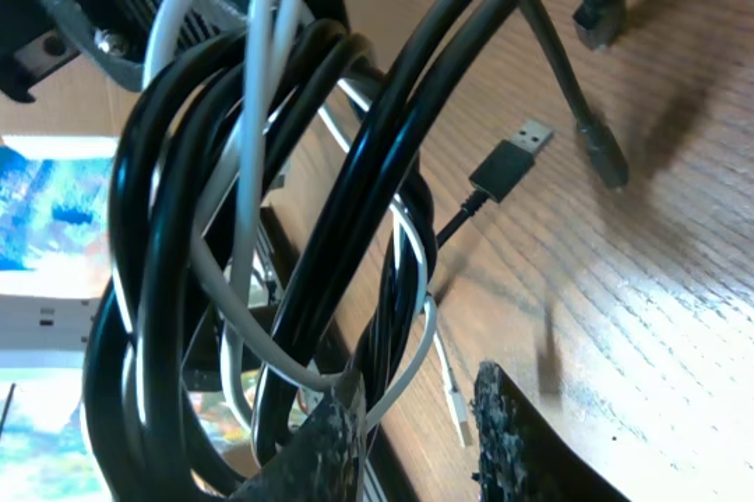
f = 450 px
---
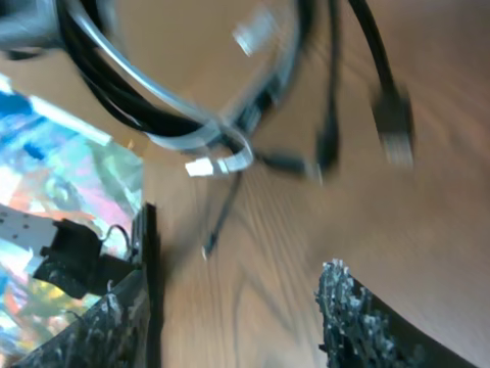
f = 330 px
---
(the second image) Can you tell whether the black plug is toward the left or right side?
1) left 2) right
2
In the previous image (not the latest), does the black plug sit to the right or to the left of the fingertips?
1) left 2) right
2
